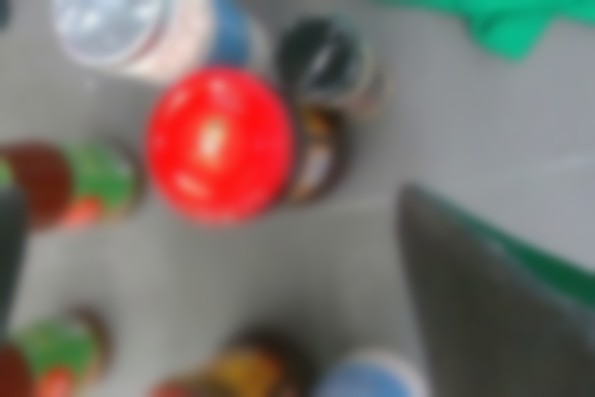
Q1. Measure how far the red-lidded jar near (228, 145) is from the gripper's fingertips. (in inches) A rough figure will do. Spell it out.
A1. Five inches.

